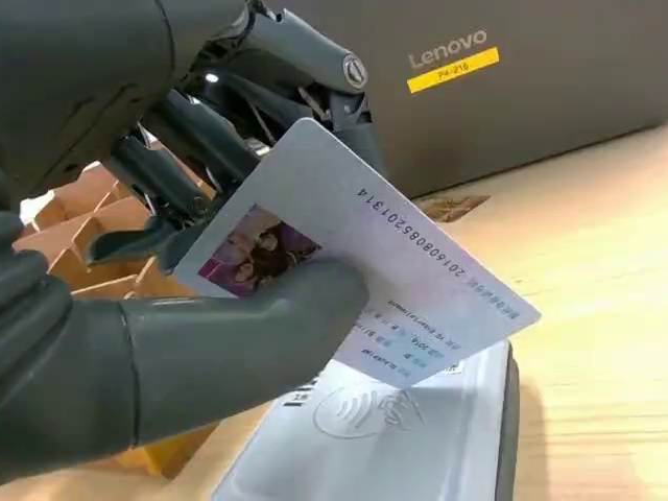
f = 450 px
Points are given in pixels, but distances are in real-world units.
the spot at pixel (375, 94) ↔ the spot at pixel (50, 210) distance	0.284 meters
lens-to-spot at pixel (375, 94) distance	0.392 meters
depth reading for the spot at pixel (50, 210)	0.365 meters
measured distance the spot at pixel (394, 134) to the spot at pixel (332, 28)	0.102 meters
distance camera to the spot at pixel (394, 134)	0.408 meters
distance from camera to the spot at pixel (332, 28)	0.364 meters
